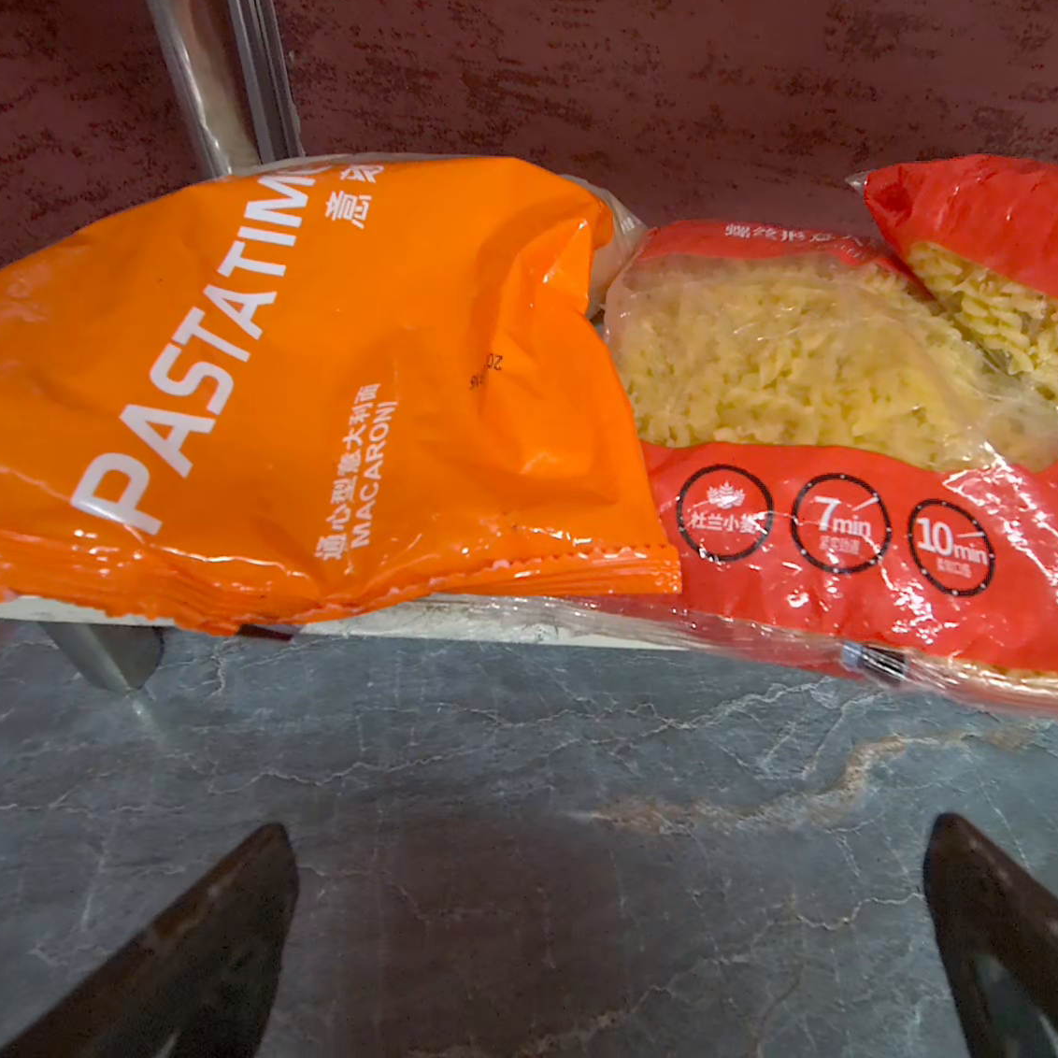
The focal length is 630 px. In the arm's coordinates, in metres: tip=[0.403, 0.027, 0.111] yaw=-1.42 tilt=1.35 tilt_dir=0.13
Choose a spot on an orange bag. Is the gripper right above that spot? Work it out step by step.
Orange bag: at (222, 393)
Spot straight below the gripper: (567, 1042)
Gap right in the image ≈ -0.092 m
Gap up in the image ≈ 0.089 m
Image right, in the arm's axes = (cos(yaw), sin(yaw)) = (cos(-1.42), sin(-1.42)) = (0.150, -0.989)
Image up, in the arm's axes = (-sin(yaw), cos(yaw)) = (0.989, 0.150)
Move = gap right × image right + gap up × image up = -0.092 × (0.150, -0.989) + 0.089 × (0.989, 0.150) = (0.074, 0.104) m
New position = tip + move = (0.403, 0.027) + (0.074, 0.104) = (0.477, 0.131) m
Distance to move = √(0.074² + 0.104²) = 0.128 m
Lined up (within 0.02 m)? 0.128 ≥ 0.02, so no
